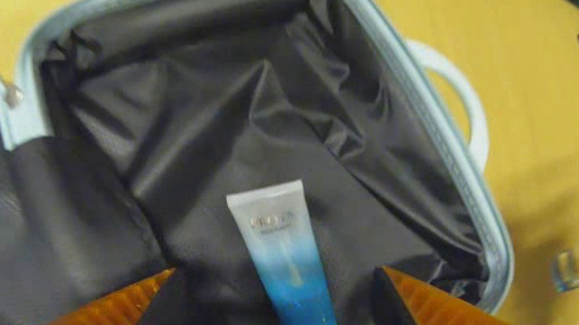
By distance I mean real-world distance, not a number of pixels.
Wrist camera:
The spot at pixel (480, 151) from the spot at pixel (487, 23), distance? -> 8.5 in
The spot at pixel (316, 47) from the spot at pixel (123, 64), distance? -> 5.8 in
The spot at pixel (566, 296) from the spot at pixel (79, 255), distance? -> 19.7 in
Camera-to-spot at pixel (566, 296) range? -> 12.8 in
